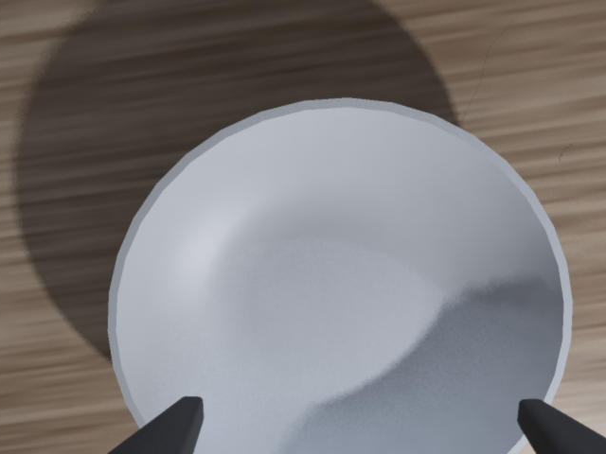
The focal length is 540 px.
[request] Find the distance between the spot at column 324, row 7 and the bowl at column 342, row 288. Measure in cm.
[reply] 10.8cm
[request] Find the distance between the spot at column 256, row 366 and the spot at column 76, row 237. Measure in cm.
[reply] 9.0cm
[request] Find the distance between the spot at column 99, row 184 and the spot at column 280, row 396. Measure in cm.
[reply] 11.4cm
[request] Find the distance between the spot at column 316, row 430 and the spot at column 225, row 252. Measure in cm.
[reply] 8.5cm
